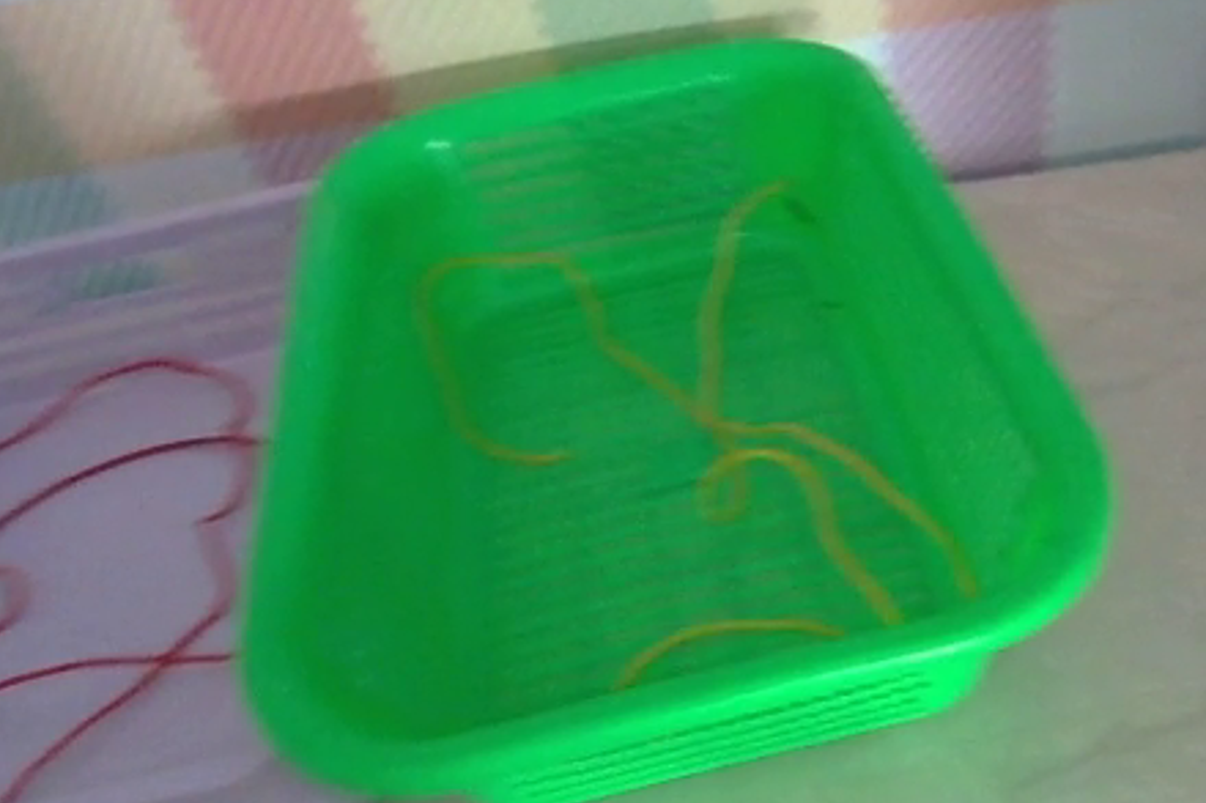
[request] Would the white basket at pixel column 171, row 787 get closer to the centre if the camera's view shifted right?
[reply] no
[request] If the robot was trying to centre the white basket at pixel column 171, row 787, did its aim overshoot to the right?
[reply] yes
